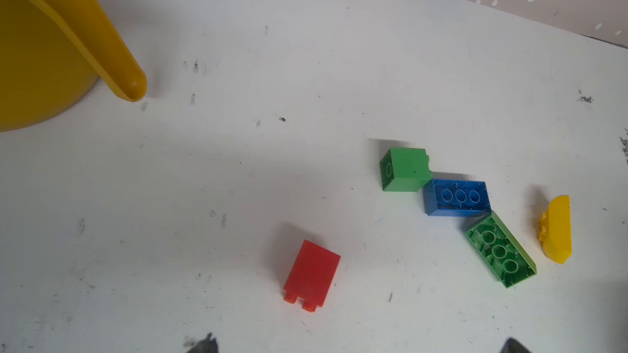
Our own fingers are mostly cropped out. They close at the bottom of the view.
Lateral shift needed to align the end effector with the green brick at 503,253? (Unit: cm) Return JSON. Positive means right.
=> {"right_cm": 14.4}
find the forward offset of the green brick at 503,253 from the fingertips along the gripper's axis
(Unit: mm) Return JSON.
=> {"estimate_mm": 160}
